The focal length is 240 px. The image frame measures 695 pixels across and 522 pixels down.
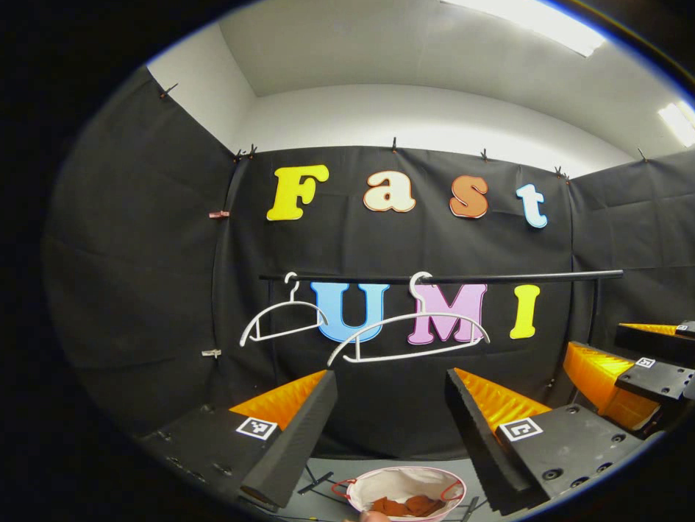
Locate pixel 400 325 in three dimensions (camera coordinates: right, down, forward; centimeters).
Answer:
(21.8, 31.3, 94.2)

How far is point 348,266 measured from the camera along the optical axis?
1026mm

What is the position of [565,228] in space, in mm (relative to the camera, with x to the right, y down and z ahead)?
(1164, -221, 859)

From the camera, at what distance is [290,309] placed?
3.346ft

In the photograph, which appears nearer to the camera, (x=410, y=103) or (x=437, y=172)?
(x=437, y=172)

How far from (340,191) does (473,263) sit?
0.732 metres

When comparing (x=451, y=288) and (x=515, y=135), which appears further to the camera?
(x=515, y=135)

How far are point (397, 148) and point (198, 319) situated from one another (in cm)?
134.9

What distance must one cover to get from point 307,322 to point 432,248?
26.52 inches

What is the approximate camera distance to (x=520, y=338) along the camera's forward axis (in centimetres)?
84.4

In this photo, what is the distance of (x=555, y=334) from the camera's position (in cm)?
80.5

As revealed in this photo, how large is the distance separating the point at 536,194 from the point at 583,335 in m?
0.944

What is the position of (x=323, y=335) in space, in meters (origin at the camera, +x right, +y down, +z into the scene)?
(-0.118, 0.370, 0.997)

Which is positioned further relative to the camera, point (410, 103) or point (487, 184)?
point (410, 103)

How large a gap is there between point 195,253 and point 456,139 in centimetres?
157.1

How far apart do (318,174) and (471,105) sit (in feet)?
4.453

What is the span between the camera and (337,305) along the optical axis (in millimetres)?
999

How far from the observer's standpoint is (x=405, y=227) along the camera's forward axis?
101.9cm

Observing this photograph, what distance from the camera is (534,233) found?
2.952 feet

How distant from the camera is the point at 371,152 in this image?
1103 mm

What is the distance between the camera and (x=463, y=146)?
1121 millimetres
